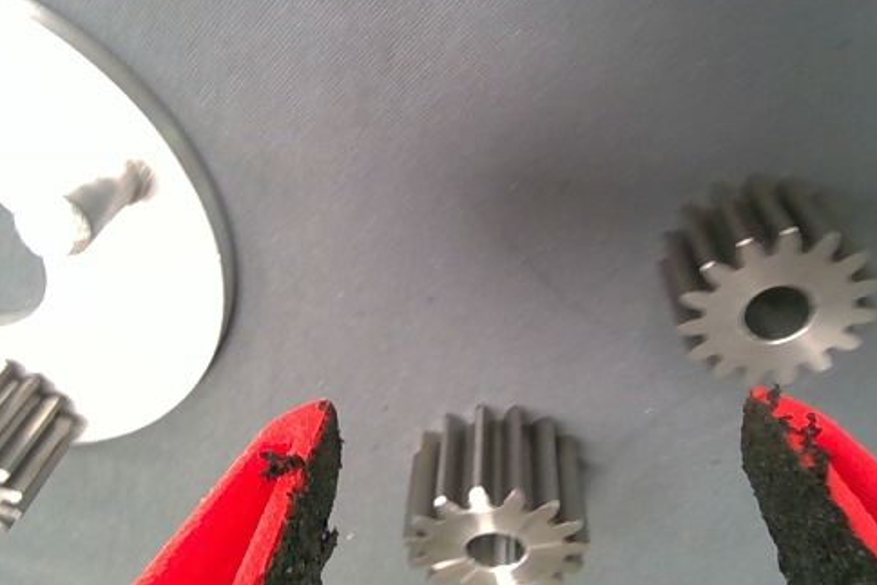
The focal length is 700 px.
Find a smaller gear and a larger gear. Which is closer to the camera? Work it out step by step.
Smaller gear: pixel (497, 524), depth ≈ 18.6 cm
Larger gear: pixel (770, 288), depth ≈ 15.9 cm
Compare the depths: 15.9 < 18.6
Closer to the camera: larger gear
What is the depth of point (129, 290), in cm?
17.4
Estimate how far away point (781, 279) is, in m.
0.147
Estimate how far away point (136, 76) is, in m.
0.152
